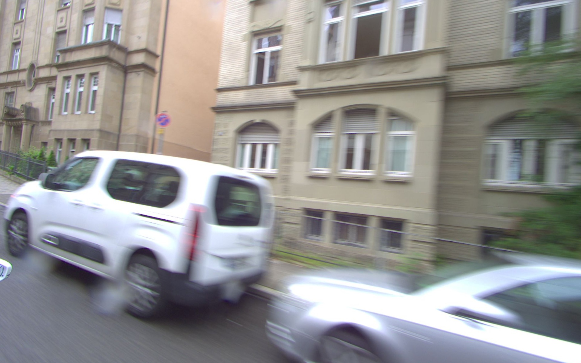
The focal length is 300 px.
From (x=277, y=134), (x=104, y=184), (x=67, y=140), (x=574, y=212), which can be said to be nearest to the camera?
(x=104, y=184)

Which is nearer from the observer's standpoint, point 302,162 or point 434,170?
point 434,170

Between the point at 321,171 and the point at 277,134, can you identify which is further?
the point at 277,134

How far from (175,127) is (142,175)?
14294 mm

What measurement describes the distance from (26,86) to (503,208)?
2582cm

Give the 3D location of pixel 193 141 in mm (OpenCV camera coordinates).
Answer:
(-5900, -2801, 17908)

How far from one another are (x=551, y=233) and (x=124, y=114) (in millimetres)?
17269

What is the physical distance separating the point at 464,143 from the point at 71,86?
58.8 feet

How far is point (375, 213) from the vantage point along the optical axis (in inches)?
324

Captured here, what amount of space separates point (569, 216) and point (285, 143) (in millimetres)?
7986

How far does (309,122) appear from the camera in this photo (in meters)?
9.43

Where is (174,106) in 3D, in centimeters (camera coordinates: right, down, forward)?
(-646, -441, 1641)

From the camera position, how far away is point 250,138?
39.1 feet

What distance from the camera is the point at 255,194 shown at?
14.2 feet

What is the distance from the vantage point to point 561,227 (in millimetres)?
6410

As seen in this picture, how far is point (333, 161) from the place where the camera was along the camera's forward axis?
8.95 meters

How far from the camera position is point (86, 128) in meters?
14.5

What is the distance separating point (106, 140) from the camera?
14.4 meters

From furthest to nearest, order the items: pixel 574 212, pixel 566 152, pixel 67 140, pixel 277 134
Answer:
1. pixel 67 140
2. pixel 277 134
3. pixel 566 152
4. pixel 574 212

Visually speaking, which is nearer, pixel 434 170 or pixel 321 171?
pixel 434 170

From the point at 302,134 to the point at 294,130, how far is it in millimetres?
1376

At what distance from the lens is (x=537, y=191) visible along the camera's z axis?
300 inches

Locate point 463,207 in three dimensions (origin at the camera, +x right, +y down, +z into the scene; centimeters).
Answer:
(476, 48, 828)
